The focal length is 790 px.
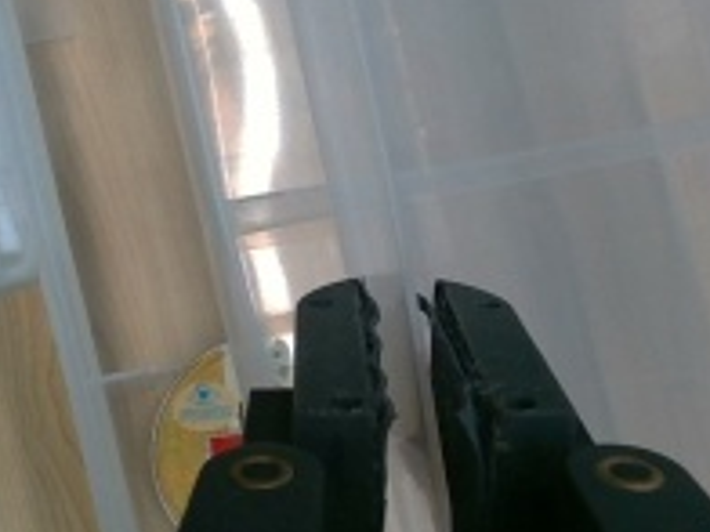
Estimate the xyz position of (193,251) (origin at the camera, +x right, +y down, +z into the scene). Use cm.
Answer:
(-5.5, -0.5, 26.5)

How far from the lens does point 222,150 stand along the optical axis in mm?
168

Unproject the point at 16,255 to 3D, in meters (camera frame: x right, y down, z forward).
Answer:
(-0.069, -0.002, 0.158)

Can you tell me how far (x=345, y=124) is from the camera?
16.4 centimetres

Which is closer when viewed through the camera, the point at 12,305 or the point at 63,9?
the point at 12,305

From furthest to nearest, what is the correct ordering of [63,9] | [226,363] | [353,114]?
[63,9]
[226,363]
[353,114]

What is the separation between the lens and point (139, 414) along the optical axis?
25.0 centimetres

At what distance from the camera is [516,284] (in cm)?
17.0

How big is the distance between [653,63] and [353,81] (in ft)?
0.238

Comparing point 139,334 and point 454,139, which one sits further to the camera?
point 139,334

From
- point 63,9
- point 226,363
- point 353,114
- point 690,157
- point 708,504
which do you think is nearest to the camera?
point 708,504

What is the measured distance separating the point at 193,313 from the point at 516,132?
0.432ft

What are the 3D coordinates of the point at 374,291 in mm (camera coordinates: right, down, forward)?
(3, 5, 144)

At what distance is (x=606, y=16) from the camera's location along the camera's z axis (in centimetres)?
18.7

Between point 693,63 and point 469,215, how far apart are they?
0.226 feet

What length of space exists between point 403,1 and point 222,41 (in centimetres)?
4.1

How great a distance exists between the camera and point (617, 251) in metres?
0.179

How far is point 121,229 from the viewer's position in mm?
259

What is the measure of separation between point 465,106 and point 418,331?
2.35 inches

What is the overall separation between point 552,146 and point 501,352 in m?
0.098

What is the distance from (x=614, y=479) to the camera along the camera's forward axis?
7.2 cm

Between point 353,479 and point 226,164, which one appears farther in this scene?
point 226,164

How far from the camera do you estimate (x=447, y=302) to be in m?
0.109
